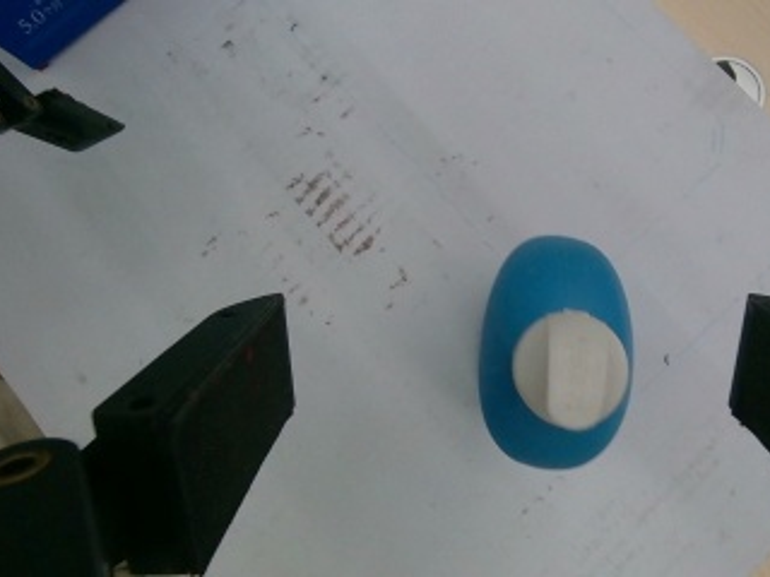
Need the blue bottle located at (557, 344)'s length. 8.2 cm.
